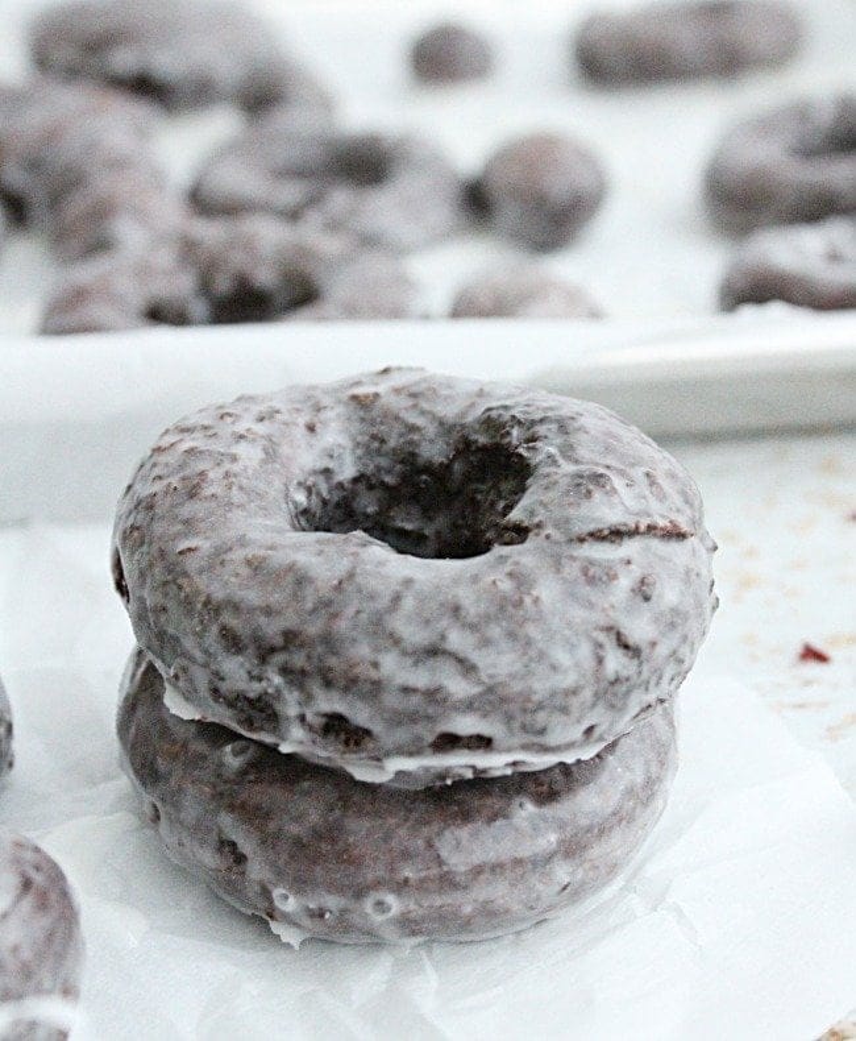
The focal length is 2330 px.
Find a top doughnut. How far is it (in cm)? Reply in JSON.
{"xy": [414, 575], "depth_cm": 32.2}
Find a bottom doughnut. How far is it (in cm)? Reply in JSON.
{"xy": [386, 829], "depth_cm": 33.2}
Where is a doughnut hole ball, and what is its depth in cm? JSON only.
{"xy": [541, 190], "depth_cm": 62.5}
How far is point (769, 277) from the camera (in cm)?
54.4
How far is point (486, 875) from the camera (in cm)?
33.2
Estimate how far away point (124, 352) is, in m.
0.475
